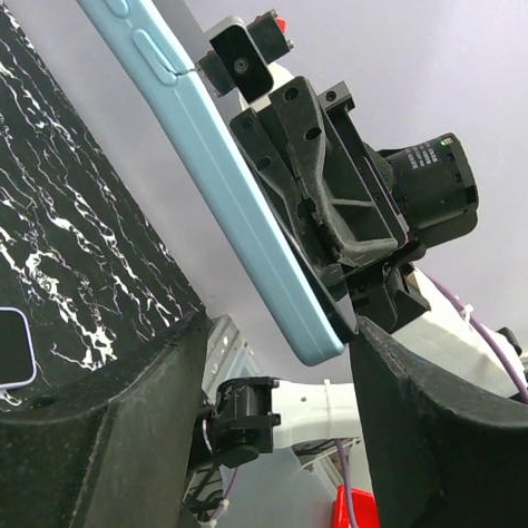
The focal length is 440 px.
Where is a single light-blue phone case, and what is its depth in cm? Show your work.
Location: (236, 189)
Edges: (196, 184), (241, 156)
Apparent size = sqrt((241 - 196)^2 + (184 - 156)^2) = 53 px
True size ≈ 1.1 cm
Distance = focal length * true size / apparent size = 440 * 1.1 / 53 = 9.1 cm
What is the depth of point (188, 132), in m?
0.09
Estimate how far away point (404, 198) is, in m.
0.28
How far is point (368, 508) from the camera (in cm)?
86.1
